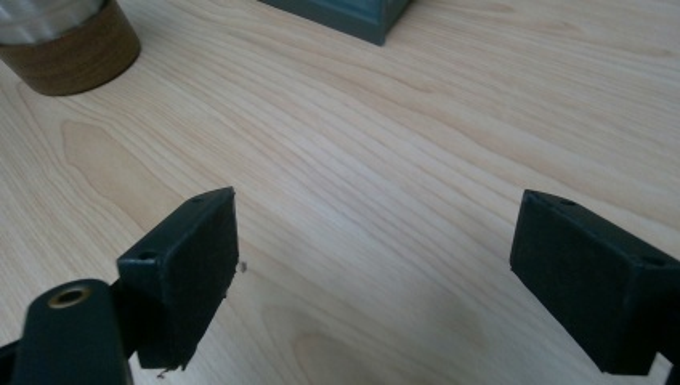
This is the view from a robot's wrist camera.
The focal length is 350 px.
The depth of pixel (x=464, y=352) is 11.0 cm.
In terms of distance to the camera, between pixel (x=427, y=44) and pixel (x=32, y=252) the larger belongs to pixel (x=427, y=44).
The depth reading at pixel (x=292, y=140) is 16.6 cm.
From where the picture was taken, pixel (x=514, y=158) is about 15.1 cm away.
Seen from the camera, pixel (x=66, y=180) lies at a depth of 16.3 cm.
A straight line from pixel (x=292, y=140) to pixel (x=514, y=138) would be 10.2 cm long.
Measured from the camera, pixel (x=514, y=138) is 15.7 cm away.
